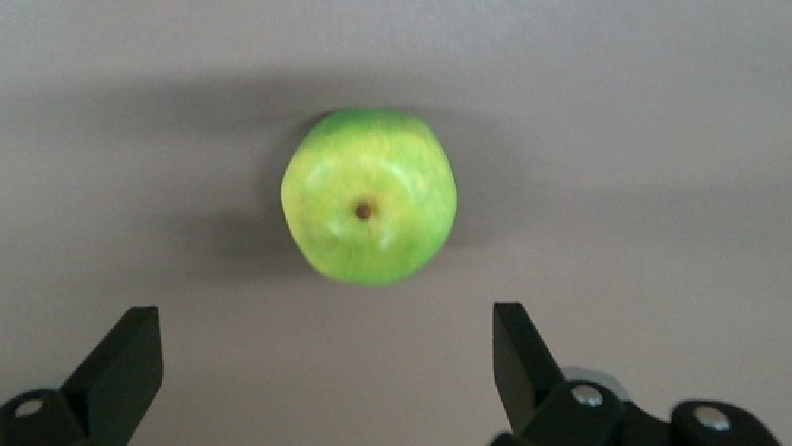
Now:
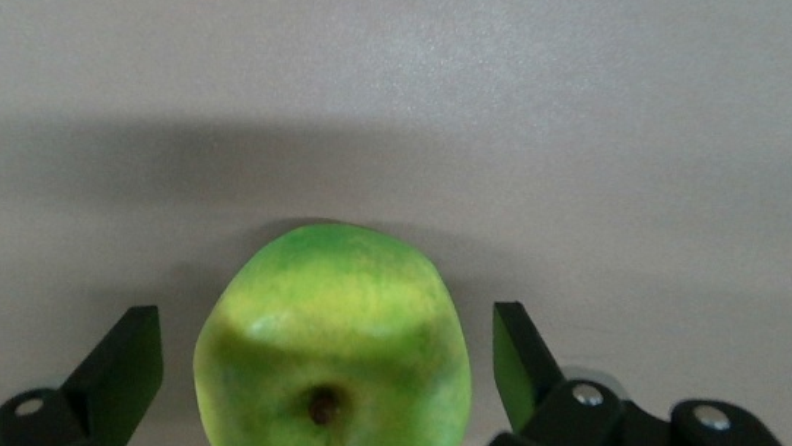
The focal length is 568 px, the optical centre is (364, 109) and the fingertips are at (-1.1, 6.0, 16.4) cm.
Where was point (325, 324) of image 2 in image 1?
[359, 160]
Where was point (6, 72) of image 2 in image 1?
[103, 41]
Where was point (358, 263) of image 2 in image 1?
[376, 124]
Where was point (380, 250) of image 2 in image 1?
[389, 117]
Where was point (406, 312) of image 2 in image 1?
[408, 149]
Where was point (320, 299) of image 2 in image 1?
[354, 145]
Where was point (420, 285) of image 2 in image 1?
[416, 133]
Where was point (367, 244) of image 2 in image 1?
[381, 115]
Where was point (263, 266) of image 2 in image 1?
[317, 133]
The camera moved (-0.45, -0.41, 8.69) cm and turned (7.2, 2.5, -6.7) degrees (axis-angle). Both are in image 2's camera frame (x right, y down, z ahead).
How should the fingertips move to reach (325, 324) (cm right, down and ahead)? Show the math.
In image 1: (359, 160)
Lens distortion: small
Without the rotation = (359, 160) rotated by (-7.2, -2.5, 6.7) degrees = (324, 231)
Shift in y = 231 - 324 = -93 px
Pixels from centre = 231 - 109 = 122 px
Depth = (focal length · move down - pixels from centre · move ahead) / shift = (568 · (-0.41) - 122 · 8.69) / (-93) = (-232.88 - 1060.18) / (-93) = -1293.06 / (-93) = 13.9 cm
Right of the camera = (x - centre x) · depth / focal length = (325 - 364) · 13.9 / 568 = -1.0 cm
Down from the camera = (y - centre y) · depth / focal length = (324 - 109) · 13.9 / 568 = 5.3 cm
Offset = (right, down, depth) - fingertips = (-1.0, 5.3, 13.9) - (-1.1, 6.0, 16.4) = (0.1, -0.7, -2.5) cm
Would the fingertips close on that exact spot? yes
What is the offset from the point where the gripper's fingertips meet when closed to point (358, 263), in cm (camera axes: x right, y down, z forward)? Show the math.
In image 1: (376, 124)
Lens distortion: small
Without the rotation = (376, 124) rotated by (-7.2, -2.5, 6.7) degrees = (345, 196)
Shift in y = 196 - 263 = -67 px
Pixels from centre = 196 - 109 = 87 px
Depth = (focal length · move down - pixels from centre · move ahead) / shift = (568 · (-0.41) - 87 · 8.69) / (-67) = (-232.88 - 756.03) / (-67) = -988.91 / (-67) = 14.8 cm
Right of the camera = (x - centre x) · depth / focal length = (358 - 364) · 14.8 / 568 = -0.2 cm
Down from the camera = (y - centre y) · depth / focal length = (263 - 109) · 14.8 / 568 = 4.0 cm
Offset = (right, down, depth) - fingertips = (-0.2, 4.0, 14.8) - (-1.1, 6.0, 16.4) = (0.9, -2.0, -1.6) cm
Would the fingertips close on that exact spot? no
